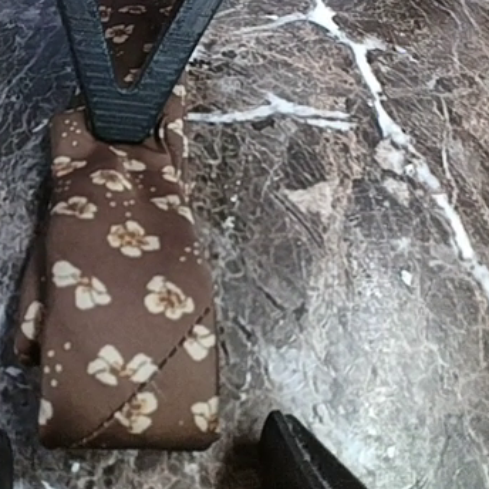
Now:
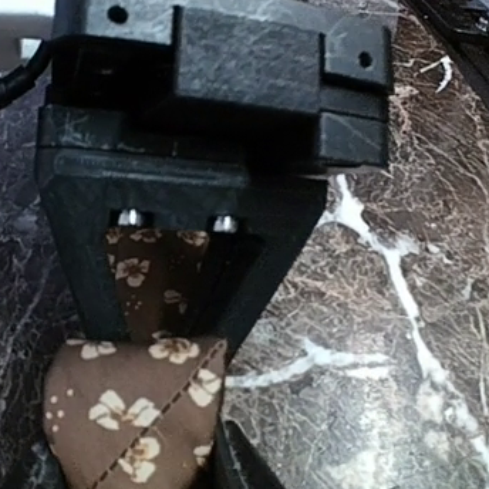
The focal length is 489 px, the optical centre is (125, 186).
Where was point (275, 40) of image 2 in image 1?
out of view
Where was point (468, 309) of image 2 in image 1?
[432, 96]
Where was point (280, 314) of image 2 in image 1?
[248, 74]
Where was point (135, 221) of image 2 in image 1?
out of view
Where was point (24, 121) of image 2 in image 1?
out of view
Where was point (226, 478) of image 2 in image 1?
on the gripper
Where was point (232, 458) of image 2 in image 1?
on the gripper
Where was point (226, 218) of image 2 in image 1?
out of view
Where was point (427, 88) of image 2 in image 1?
out of view
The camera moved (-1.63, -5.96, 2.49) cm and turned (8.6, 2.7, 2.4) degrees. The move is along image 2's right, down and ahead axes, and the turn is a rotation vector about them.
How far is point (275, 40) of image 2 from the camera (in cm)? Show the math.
Match in image 1: out of view, so can't triangulate
Depth by eye ≈ 7.6 cm
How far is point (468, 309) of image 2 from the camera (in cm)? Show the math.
Match in image 1: (432, 96)
Lens distortion: too large to triangulate
Depth by eye ≈ 14.5 cm
